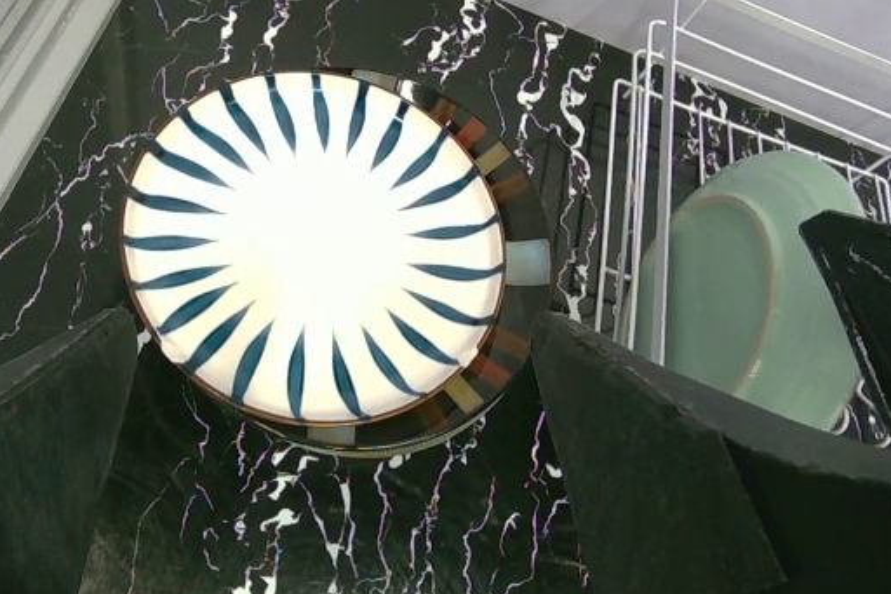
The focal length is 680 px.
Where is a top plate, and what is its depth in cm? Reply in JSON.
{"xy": [315, 232], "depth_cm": 36.5}
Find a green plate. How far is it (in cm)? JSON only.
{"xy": [752, 323], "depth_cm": 32.7}
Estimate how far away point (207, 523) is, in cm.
38.5
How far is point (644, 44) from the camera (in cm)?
61.9
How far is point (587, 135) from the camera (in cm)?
57.7
